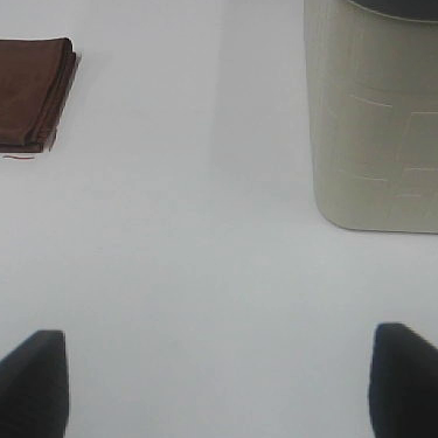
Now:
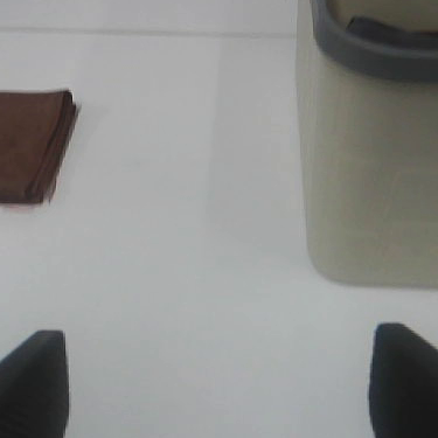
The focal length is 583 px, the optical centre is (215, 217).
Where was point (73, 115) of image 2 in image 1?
[73, 63]
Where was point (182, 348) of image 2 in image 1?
[186, 298]
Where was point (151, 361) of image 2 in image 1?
[154, 310]
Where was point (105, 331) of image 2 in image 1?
[108, 280]
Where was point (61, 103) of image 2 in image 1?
[61, 51]
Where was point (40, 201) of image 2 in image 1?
[40, 149]
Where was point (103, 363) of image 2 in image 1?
[105, 312]
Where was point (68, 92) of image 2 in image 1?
[68, 40]
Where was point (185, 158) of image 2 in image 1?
[189, 108]
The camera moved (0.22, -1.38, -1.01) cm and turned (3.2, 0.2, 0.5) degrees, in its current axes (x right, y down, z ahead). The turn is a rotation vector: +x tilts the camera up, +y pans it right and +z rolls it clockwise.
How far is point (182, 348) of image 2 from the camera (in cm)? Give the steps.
Same point in image 1: (186, 298)
Lens distortion: small
With the camera's turn undone = (186, 298) rotated by (-3.2, -0.2, -0.5) degrees = (185, 332)
Disparity in y = 332 - 348 = -16 px
Pixels from centre = 332 - 217 = 115 px
Depth = (focal length · move down - pixels from centre · move ahead) / disparity = (583 · (-1.38) - 115 · (-1.01)) / (-16) = (-804.54 - (-116.15)) / (-16) = -688.39 / (-16) = 43.0 cm
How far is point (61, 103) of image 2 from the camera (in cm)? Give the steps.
Same point in image 1: (61, 51)
Lens distortion: small
With the camera's turn undone = (61, 51) rotated by (-3.2, -0.2, -0.5) degrees = (60, 87)
Disparity in y = 87 - 103 = -16 px
Pixels from centre = 87 - 217 = -130 px
Depth = (focal length · move down - pixels from centre · move ahead) / disparity = (583 · (-1.38) - (-130) · (-1.01)) / (-16) = (-804.54 - 131.3) / (-16) = -935.84 / (-16) = 58.5 cm
